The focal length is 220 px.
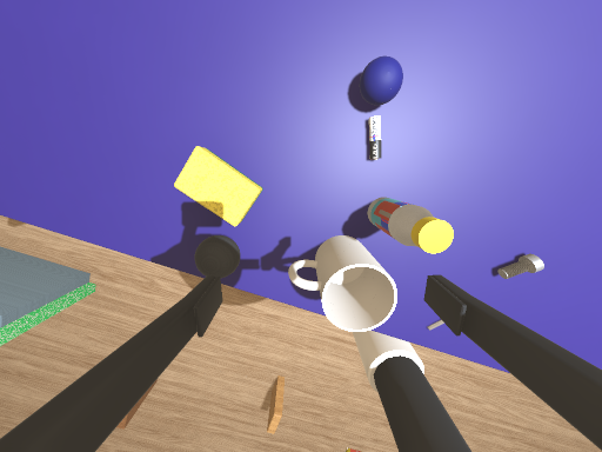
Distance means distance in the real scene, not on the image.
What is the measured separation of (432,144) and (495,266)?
0.686 feet

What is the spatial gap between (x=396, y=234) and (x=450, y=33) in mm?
253

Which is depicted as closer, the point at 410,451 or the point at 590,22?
the point at 410,451

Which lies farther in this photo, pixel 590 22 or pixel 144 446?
pixel 144 446

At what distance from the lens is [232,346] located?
55.25 inches

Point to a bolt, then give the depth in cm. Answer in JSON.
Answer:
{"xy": [522, 266], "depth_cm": 31.4}

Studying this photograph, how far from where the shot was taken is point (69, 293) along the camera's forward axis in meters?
1.175

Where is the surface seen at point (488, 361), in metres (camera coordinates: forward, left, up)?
(0.371, -0.313, -0.226)

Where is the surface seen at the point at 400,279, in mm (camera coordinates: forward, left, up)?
(336, -150, -81)

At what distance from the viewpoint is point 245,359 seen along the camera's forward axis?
1.426 metres

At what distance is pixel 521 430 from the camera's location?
5.185 feet

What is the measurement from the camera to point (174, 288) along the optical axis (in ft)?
4.296

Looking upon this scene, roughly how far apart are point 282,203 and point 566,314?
47.8 cm

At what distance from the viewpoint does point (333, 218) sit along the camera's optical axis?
12.34 inches

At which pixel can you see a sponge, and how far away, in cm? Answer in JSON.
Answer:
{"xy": [218, 186], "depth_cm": 27.4}

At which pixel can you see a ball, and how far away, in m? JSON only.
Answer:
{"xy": [218, 257], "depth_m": 0.269}

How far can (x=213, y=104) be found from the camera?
0.915 ft

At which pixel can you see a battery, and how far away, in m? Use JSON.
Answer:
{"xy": [375, 137], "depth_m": 0.276}

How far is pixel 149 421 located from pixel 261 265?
2026mm

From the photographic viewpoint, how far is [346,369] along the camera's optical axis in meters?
1.449

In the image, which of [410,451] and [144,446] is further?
[144,446]

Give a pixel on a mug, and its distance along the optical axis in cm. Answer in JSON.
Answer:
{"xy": [350, 290], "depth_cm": 31.2}

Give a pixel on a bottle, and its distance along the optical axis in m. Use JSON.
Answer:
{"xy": [410, 225], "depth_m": 0.206}
